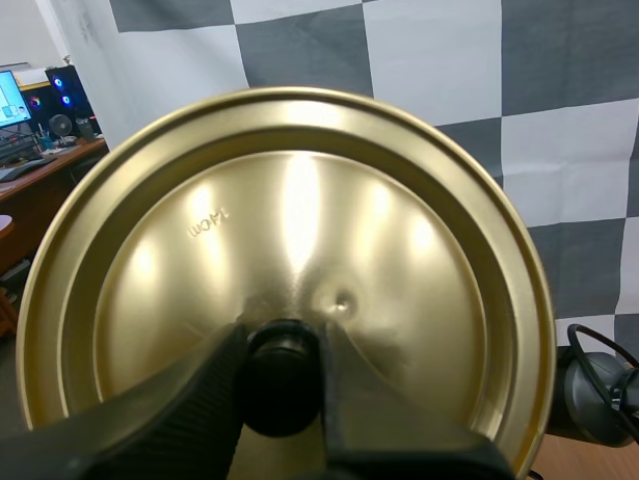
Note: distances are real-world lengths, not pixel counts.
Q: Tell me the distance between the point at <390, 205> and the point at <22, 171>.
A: Approx. 3.256 m
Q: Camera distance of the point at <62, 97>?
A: Approx. 3.438 m
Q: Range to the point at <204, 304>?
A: Approx. 0.145 m
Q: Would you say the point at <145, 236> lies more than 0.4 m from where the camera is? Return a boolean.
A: False
